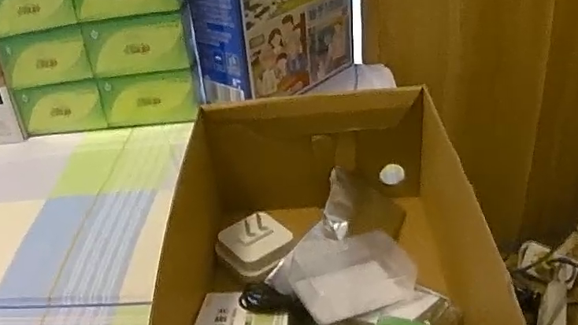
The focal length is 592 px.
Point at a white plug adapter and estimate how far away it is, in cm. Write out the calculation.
Location: (254, 246)
Edge pixels: (230, 268), (274, 219)
Apparent span = √((274 − 230)² + (268 − 219)²) = 66 px
Actual span ≈ 6.2 cm
Depth = focal length × actual span / apparent span = 592 × 6.2 / 66 = 55.6 cm
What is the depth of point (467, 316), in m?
0.438
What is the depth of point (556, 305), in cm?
82.4
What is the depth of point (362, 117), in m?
0.535
